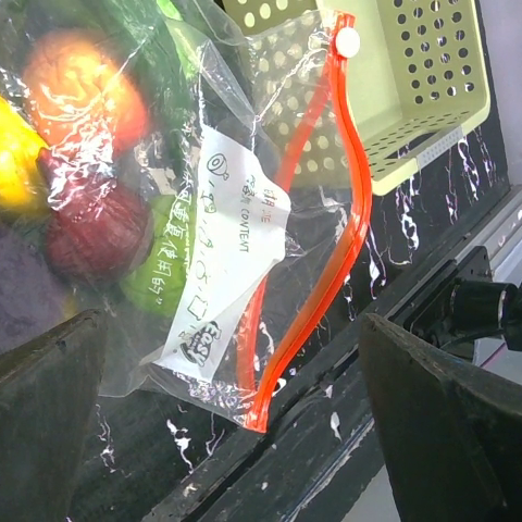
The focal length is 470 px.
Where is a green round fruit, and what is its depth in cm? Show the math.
Pixel: (152, 285)
Edges: (143, 309), (185, 202)
Size in the image = √((185 − 143)² + (309 − 202)²) = 115 px
True size ≈ 5.2 cm
Depth = focal length × true size / size in the image = 470 × 5.2 / 115 = 21.3 cm
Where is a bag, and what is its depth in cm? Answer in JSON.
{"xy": [65, 157], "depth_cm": 19.9}
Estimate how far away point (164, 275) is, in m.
0.211
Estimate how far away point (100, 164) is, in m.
0.204
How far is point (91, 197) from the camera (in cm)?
20.0
